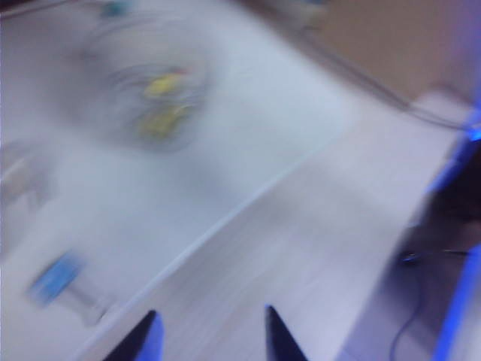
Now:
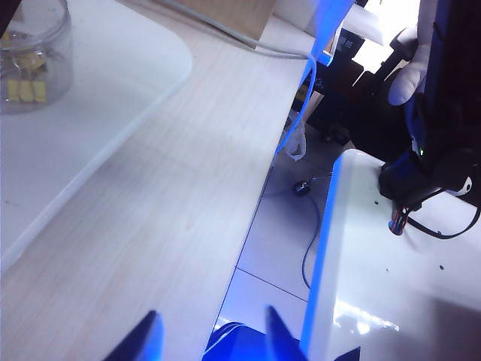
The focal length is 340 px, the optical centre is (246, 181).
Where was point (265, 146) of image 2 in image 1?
[401, 211]
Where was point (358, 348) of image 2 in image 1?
out of view
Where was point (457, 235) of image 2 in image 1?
out of view
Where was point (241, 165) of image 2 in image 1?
[373, 225]
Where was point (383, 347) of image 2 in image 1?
out of view
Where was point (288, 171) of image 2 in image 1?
hidden
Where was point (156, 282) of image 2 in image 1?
hidden
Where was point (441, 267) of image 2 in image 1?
out of view
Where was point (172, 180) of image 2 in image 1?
[303, 224]
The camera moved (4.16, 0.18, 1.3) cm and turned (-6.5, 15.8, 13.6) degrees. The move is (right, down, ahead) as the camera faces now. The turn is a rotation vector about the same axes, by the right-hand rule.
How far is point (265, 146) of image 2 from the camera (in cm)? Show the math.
In image 1: (401, 211)
Lens distortion: small
With the camera's turn undone = (401, 211) rotated by (6.5, -15.8, -13.6) degrees = (297, 148)
Disparity in x = 297 − 265 = 32 px
Pixels from centre = 297 − 246 = 51 px
Depth = (focal length × move right − pixels from centre × move ahead) / disparity = (340 × 4.16 − 51 × 1.3) / 32 = (1414.4 − 66.3) / 32 = 1348.1 / 32 = 42.1 cm
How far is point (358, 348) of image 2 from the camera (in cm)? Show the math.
In image 1: out of view, so can't triangulate
Depth ≈ 32.7 cm
